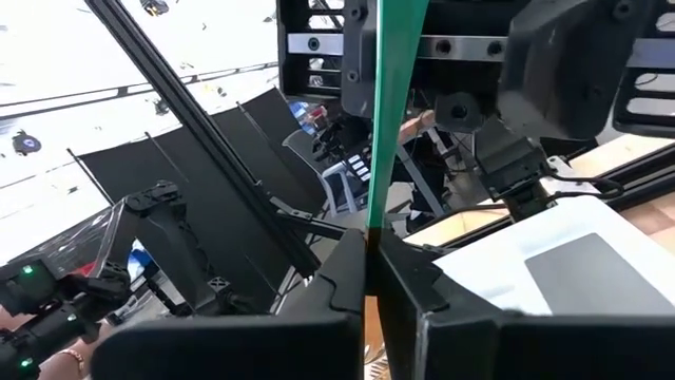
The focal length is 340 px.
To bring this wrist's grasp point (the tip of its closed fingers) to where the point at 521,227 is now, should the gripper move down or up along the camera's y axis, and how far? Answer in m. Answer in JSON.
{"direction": "down", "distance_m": 0.036}

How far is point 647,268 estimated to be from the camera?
345mm

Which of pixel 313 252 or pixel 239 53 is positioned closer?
pixel 313 252

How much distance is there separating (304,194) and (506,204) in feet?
11.573

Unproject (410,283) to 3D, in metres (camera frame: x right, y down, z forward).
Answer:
(0.015, 0.019, 0.070)

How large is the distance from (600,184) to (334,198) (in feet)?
7.250

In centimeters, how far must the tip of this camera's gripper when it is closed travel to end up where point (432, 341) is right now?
5.6

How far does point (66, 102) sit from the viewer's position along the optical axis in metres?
3.325

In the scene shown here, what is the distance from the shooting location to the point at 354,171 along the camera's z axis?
2105 millimetres

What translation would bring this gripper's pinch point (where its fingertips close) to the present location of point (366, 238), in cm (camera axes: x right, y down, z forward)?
(-0.2, -0.5, -1.2)

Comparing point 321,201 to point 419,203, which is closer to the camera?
point 419,203

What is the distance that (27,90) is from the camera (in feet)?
10.421

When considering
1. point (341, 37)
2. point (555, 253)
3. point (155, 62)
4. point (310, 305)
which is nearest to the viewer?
point (310, 305)

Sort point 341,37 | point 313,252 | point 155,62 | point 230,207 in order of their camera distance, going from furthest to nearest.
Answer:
point 230,207, point 313,252, point 155,62, point 341,37

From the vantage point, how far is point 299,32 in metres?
0.178

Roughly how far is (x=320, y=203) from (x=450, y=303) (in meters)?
4.013

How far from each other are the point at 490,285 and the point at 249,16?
481.4 centimetres

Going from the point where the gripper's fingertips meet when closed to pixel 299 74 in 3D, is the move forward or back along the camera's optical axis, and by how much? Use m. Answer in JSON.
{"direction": "forward", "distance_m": 0.080}

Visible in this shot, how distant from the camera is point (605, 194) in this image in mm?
463

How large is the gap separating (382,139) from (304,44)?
4.33 inches

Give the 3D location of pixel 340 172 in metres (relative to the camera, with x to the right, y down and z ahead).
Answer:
(0.029, -0.111, 2.403)

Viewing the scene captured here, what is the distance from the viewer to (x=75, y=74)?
335.5 centimetres

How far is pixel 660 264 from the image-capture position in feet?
1.051

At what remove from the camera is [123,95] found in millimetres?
3586

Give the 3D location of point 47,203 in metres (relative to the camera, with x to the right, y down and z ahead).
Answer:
(-2.702, 0.138, 3.206)

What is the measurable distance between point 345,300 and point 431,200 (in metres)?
2.175

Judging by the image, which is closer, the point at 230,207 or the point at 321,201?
the point at 230,207
